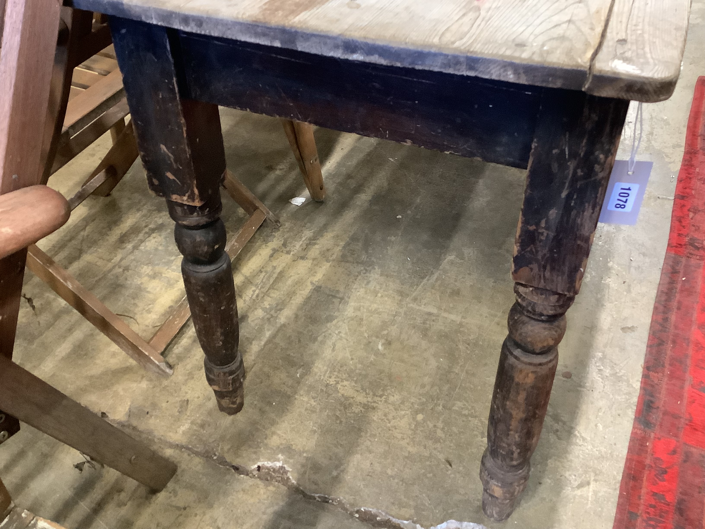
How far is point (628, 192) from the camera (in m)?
0.670
